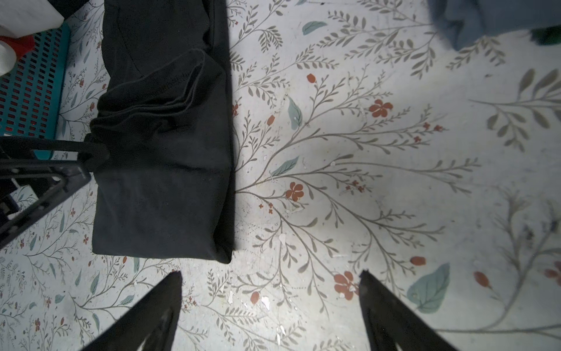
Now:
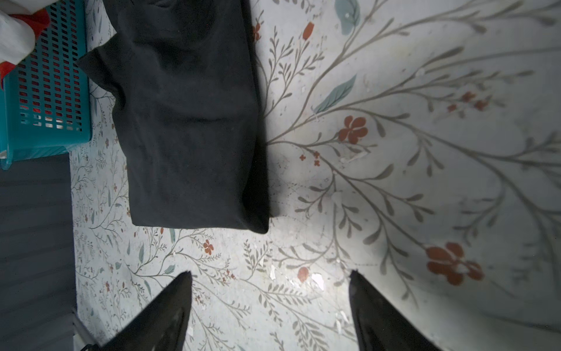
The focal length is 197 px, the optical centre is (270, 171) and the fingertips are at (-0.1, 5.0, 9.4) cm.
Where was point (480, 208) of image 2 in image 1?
[360, 249]
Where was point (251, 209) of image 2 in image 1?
[219, 243]
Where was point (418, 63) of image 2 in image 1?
[332, 158]
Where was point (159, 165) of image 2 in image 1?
[138, 200]
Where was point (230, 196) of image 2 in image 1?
[204, 232]
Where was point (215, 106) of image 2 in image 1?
[197, 159]
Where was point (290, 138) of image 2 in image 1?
[253, 191]
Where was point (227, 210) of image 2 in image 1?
[200, 244]
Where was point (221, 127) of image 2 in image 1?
[200, 176]
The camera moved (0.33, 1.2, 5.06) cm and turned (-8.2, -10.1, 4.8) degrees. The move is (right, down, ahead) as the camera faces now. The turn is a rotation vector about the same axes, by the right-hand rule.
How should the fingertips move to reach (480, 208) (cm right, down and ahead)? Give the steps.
In image 1: (360, 249)
Lens distortion: small
With the camera's turn undone = (360, 249) rotated by (8.2, 10.1, -4.8) degrees = (406, 215)
Disparity in x = 406 - 480 = -74 px
Pixels from centre = 406 - 270 = 136 px
Depth = (focal length * move right - pixels from centre * move ahead) / disparity = (197 * 0.33 - 136 * 5.06) / (-74) = (65.01 - 688.16) / (-74) = -623.15 / (-74) = 8.4 cm
Right of the camera = (x - centre x) * depth / focal length = (480 - 270) * 8.4 / 197 = 9.0 cm
Down from the camera = (y - centre y) * depth / focal length = (208 - 171) * 8.4 / 197 = 1.6 cm
Offset = (right, down, depth) - fingertips = (9.0, 1.6, 8.4) - (-0.1, 5.0, 9.4) = (9.1, -3.4, -1.0) cm
Between the fingers? no
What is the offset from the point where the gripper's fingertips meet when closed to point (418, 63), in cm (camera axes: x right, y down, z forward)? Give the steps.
In image 1: (332, 158)
Lens distortion: small, but non-square pixels can throw off triangulation
Depth ≈ 9.6 cm
Right of the camera ≈ 7.2 cm
Down from the camera ≈ -4.9 cm
Offset = (right, down, depth) - fingertips = (7.2, -4.9, 9.6) - (-0.1, 5.0, 9.4) = (7.3, -9.9, 0.2) cm
Between the fingers? no
